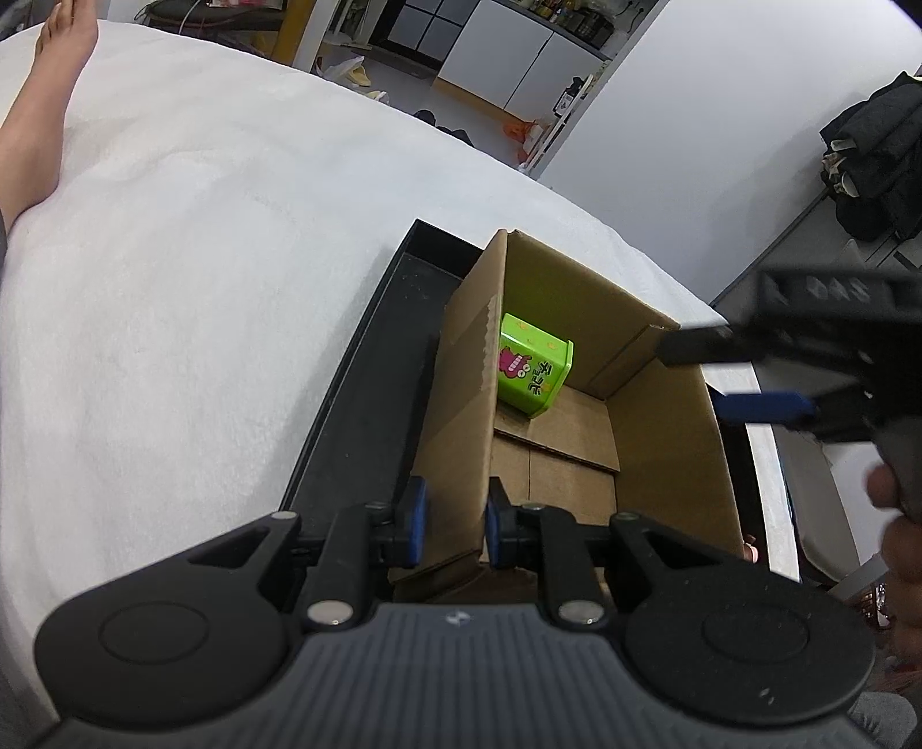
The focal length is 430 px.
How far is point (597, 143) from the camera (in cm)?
128.7
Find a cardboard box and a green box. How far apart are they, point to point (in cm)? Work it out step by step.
Cardboard box: at (628, 435), depth ≈ 28.3 cm
Green box: at (536, 362), depth ≈ 24.6 cm
Offset across the image ≈ 8.9 cm
Depth offset = 28.3 - 24.6 = 3.7 cm
Straight-line distance = √(offset across the image² + depth offset²) = √(8.9² + 3.7²) = 9.6 cm
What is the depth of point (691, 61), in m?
0.947
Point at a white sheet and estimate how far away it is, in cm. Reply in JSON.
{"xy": [184, 297], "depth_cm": 23.4}
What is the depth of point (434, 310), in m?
0.322
